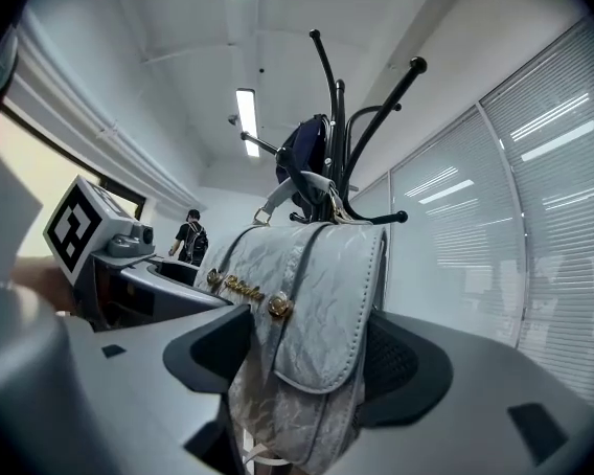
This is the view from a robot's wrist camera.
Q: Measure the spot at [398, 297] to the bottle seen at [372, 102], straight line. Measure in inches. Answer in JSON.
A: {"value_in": null}
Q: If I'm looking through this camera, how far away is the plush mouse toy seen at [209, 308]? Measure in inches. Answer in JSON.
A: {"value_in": null}
